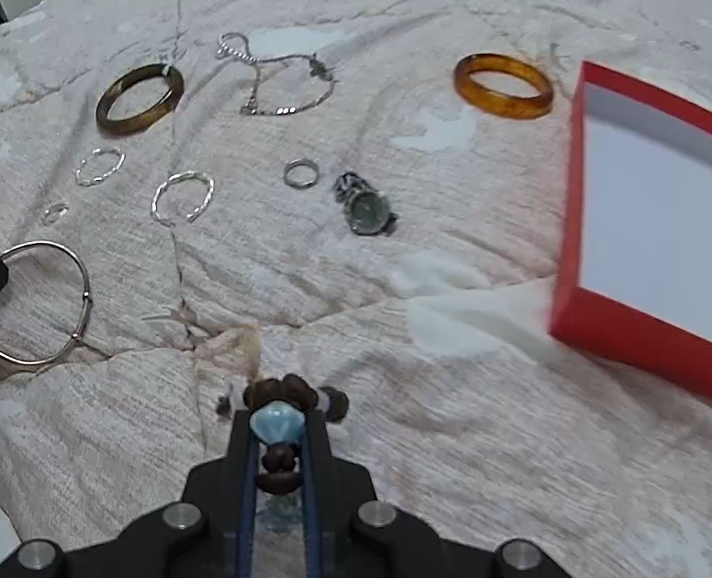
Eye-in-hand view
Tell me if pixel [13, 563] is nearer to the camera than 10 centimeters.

Yes.

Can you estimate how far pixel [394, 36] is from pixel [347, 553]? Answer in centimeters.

About 37.8 centimeters apart.

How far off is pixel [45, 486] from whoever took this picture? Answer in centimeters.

It's about 15.8 centimeters away.

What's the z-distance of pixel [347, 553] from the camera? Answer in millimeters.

The depth is 72 millimeters.

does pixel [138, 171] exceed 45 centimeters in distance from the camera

No.

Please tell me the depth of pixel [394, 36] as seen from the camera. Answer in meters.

Close to 0.351 meters.

